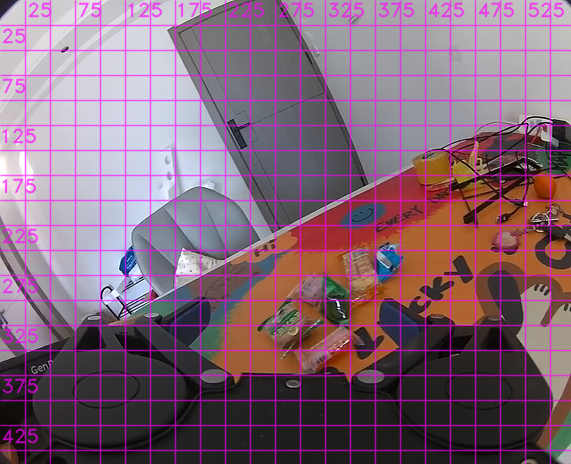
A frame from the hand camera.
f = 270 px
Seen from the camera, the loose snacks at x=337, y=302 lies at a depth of 28.9 cm.
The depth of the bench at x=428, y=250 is 33.2 cm.
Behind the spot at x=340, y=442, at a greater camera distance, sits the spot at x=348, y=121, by 174.7 cm.
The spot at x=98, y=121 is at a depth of 154.1 cm.
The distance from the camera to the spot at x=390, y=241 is 39.3 cm.
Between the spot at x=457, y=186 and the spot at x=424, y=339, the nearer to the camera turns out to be the spot at x=424, y=339.
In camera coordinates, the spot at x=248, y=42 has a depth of 155.7 cm.
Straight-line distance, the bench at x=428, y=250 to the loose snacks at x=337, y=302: 15.3 cm.
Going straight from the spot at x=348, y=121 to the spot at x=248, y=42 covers 95.6 cm.
